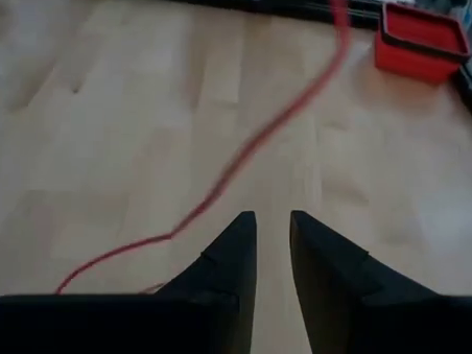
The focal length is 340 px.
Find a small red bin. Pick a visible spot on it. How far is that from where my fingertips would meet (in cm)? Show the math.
Where the fingertips would meet: at (274, 225), depth ≈ 10.9 cm
Small red bin: at (422, 49), depth ≈ 42.3 cm
Ahead = object depth − fingertip depth = 42.3 − 10.9 = 31.4 cm
Right of the fingertips ≈ 21.8 cm
Down from the fingertips ≈ -16.7 cm
Total distance = √(ahead² + right² + down²) = √(31.4² + 21.8² + (-16.7)²) = 41.7 cm
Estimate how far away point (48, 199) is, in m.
0.27
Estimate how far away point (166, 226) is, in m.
0.27
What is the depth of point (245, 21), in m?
0.50
